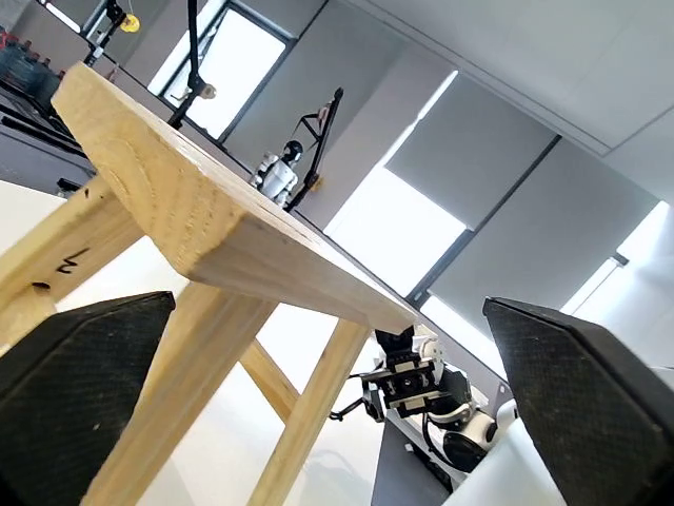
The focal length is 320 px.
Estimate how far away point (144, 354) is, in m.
0.09
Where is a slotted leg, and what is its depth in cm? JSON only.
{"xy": [310, 413], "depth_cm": 25.5}
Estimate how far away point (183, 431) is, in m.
0.16
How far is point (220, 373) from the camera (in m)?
0.16
